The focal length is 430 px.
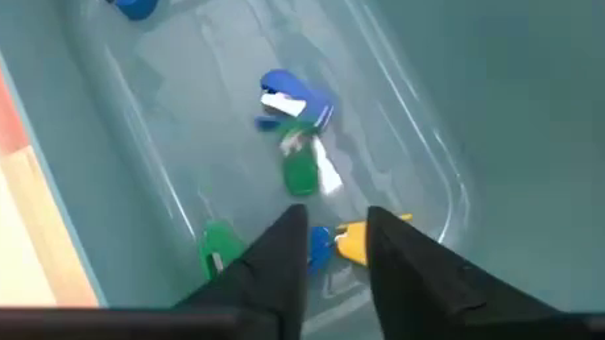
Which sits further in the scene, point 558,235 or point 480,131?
point 480,131

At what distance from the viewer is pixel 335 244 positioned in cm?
21.4

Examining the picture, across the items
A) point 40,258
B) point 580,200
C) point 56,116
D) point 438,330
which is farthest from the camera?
point 40,258

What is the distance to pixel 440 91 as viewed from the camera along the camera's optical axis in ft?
0.710

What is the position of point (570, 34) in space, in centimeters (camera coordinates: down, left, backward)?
(-4.3, -8.6, -13.5)

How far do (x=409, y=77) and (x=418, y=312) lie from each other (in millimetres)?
179

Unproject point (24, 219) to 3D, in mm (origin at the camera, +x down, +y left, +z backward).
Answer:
(26, 149, -228)

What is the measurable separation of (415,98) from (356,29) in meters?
0.051

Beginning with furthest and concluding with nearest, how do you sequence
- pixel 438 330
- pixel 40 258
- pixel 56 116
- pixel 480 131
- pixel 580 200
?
pixel 40 258
pixel 480 131
pixel 56 116
pixel 580 200
pixel 438 330

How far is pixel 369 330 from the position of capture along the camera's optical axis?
0.200 m

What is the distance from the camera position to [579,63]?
0.450ft

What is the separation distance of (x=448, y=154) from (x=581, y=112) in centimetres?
8.4

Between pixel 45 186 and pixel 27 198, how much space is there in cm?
1.1

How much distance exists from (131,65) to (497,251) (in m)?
0.208

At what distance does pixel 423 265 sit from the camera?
7.2 cm

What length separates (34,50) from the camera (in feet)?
0.598

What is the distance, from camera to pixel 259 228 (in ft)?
0.743

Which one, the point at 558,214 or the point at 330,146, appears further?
the point at 330,146

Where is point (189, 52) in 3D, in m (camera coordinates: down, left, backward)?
(-0.066, 0.063, -0.235)

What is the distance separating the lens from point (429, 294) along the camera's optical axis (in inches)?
2.61

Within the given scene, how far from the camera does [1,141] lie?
0.233m

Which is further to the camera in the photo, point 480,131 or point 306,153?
point 306,153
